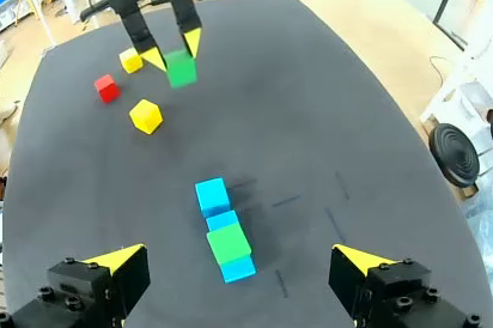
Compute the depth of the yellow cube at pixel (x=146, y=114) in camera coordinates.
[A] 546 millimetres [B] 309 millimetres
[B] 309 millimetres
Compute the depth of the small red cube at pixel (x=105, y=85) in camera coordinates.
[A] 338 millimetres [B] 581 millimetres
[A] 338 millimetres
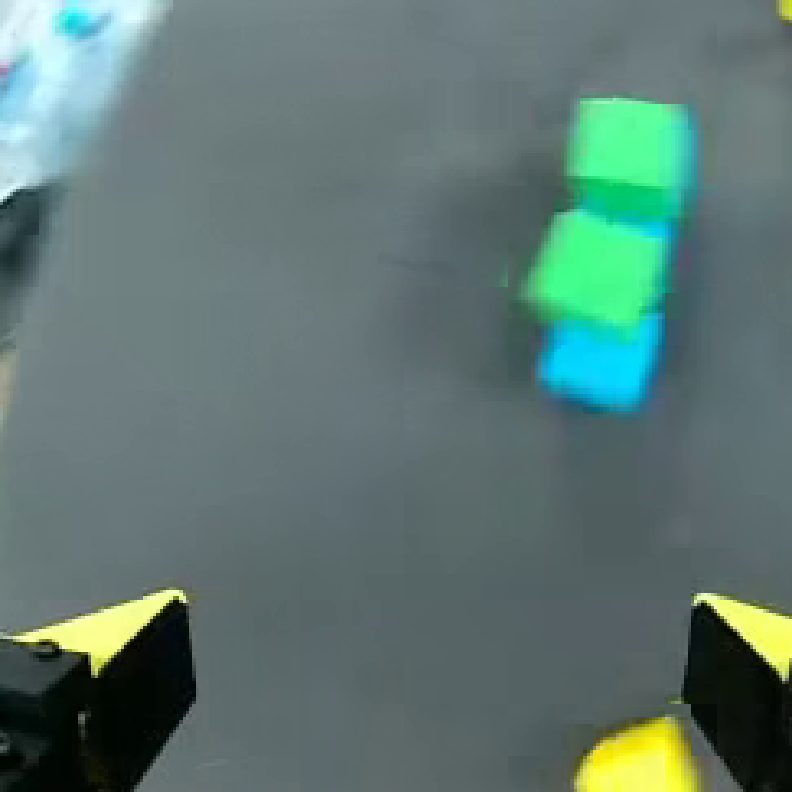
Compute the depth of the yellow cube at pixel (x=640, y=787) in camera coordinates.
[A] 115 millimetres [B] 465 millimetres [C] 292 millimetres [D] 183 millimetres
[D] 183 millimetres
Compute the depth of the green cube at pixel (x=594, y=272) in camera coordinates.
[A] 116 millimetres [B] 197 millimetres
[B] 197 millimetres
